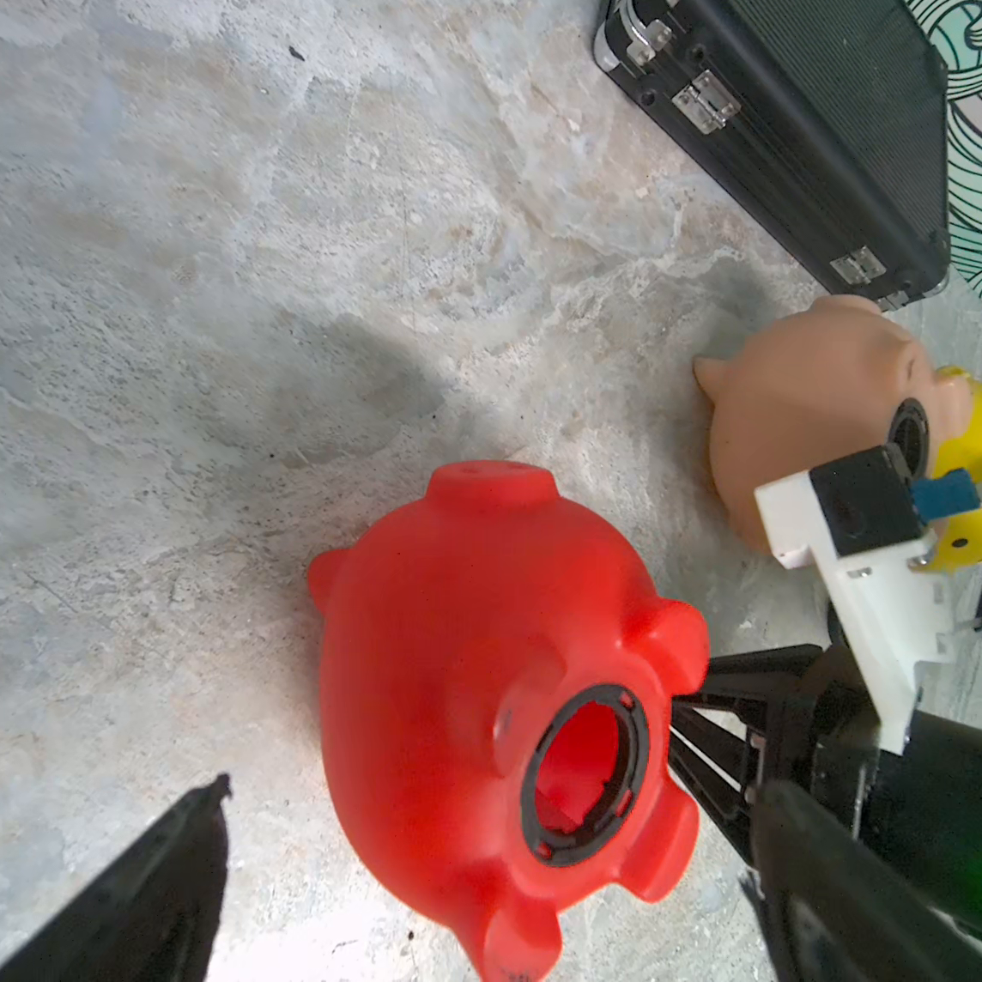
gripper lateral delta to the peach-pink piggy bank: right: 15.9 centimetres
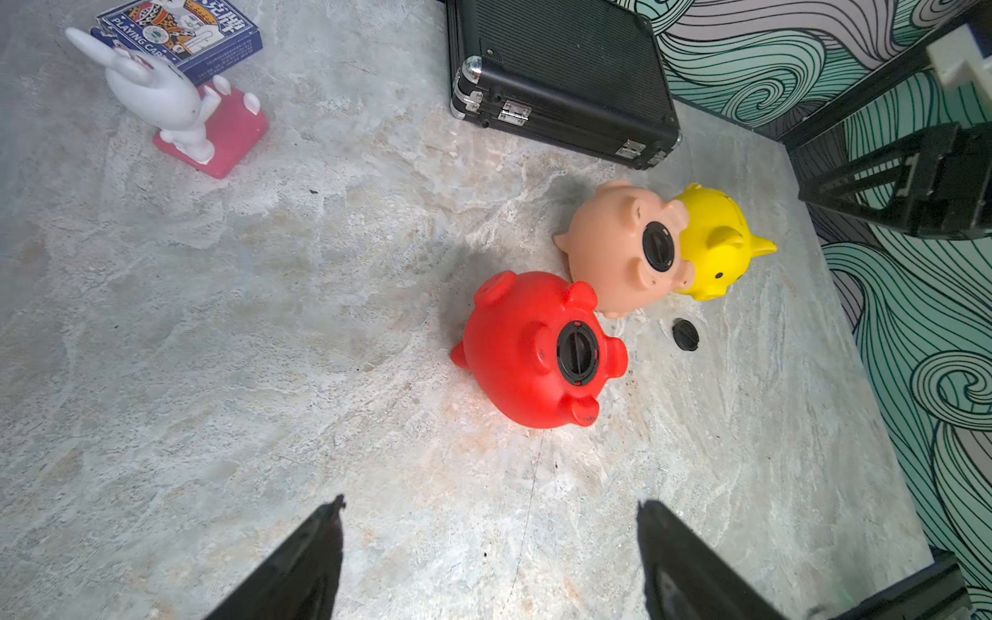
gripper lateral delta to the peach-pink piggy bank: right: 11.7 centimetres
